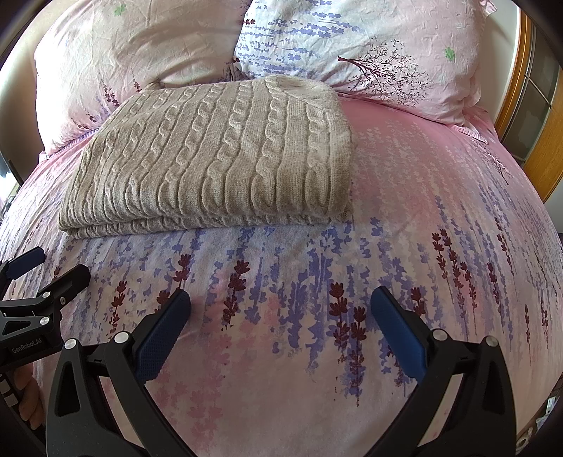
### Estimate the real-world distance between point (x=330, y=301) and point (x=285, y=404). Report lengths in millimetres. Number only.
64

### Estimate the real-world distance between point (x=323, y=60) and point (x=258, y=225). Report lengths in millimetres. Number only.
240

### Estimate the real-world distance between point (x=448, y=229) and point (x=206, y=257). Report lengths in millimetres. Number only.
190

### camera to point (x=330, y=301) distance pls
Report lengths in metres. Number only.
0.117

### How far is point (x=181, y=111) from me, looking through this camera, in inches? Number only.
5.9

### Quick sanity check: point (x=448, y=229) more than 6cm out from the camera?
yes

